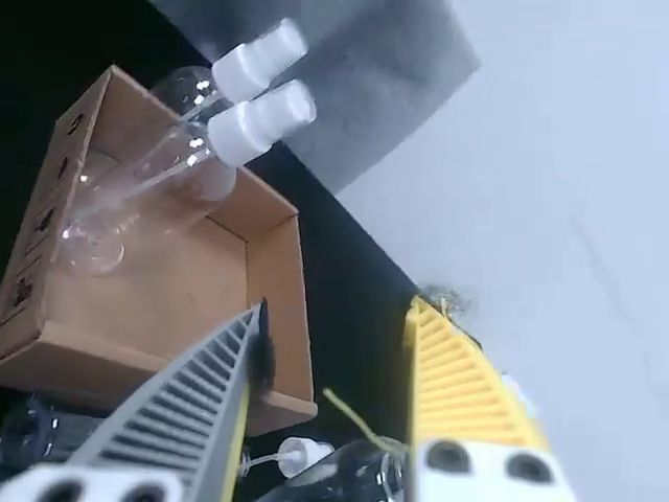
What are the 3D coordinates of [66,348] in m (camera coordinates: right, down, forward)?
(-0.093, 0.037, 0.171)

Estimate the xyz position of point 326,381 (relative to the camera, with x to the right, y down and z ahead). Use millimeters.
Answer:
(2, 109, 385)

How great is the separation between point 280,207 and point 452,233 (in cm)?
61.4

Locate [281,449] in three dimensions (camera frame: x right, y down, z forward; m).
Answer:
(-0.027, 0.132, 0.310)

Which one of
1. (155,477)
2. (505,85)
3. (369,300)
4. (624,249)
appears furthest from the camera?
(505,85)

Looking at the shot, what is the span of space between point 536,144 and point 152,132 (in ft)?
2.539

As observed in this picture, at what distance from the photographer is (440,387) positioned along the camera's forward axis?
0.309ft

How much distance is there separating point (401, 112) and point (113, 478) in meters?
0.487

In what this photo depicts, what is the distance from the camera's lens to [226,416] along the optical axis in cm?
9.6

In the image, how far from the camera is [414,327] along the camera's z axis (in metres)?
0.113

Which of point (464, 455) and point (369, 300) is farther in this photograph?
point (369, 300)

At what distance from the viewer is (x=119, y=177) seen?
279 mm

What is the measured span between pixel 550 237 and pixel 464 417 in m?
0.810

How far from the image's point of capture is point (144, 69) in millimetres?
368

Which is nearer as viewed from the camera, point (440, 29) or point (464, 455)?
point (464, 455)

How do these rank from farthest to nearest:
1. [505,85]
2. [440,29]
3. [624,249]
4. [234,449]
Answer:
[505,85]
[624,249]
[440,29]
[234,449]

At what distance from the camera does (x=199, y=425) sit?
9.1cm

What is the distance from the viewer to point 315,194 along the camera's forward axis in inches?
20.69

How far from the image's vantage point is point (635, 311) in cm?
71.2

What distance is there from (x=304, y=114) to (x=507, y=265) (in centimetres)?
73.0

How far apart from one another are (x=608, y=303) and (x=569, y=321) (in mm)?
64

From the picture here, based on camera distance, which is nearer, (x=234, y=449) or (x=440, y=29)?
(x=234, y=449)

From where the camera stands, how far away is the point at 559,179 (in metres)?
0.827
